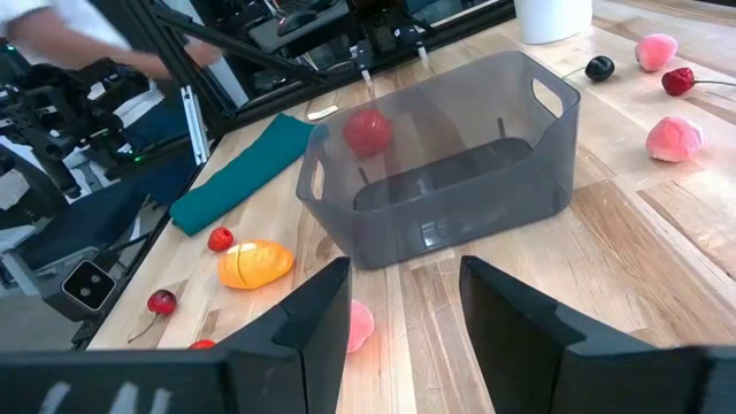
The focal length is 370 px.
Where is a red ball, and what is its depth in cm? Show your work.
Position in the image: (366, 130)
Opposite edges: (350, 116), (384, 149)
Size in the image = sqrt((384 - 350)^2 + (149 - 116)^2) = 47 px
Real size: about 4.8 cm
Distance from the camera = focal length * real size / size in the image = 370 * 4.8 / 47 = 37.8 cm
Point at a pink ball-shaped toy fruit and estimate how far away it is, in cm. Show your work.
Position in the image: (675, 139)
Opposite edges: (657, 124), (689, 156)
Size in the image = sqrt((689 - 657)^2 + (156 - 124)^2) = 45 px
Real size: about 3.0 cm
Distance from the camera = focal length * real size / size in the image = 370 * 3.0 / 45 = 24.7 cm
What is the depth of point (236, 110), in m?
0.747
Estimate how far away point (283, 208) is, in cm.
42.4
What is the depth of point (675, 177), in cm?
25.7
